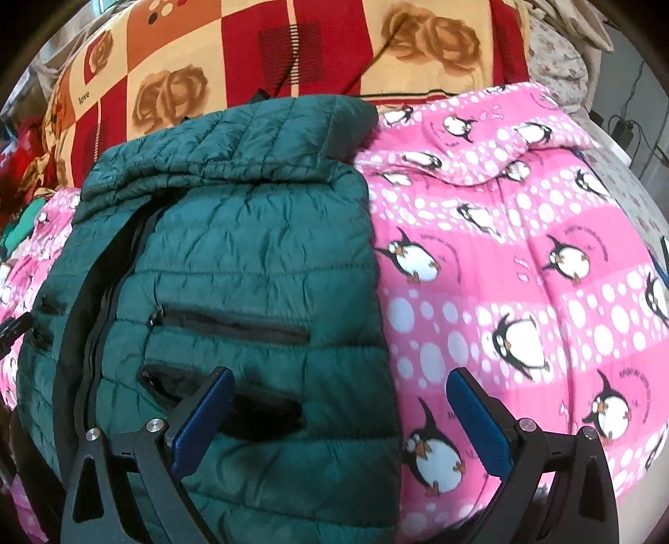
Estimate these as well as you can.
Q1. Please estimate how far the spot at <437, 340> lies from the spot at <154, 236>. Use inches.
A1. About 9.9 in.

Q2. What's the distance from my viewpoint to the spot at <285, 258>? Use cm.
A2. About 16.6 cm.

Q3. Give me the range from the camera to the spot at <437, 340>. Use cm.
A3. About 16.0 cm.

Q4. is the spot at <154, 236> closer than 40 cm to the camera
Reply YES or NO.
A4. YES.

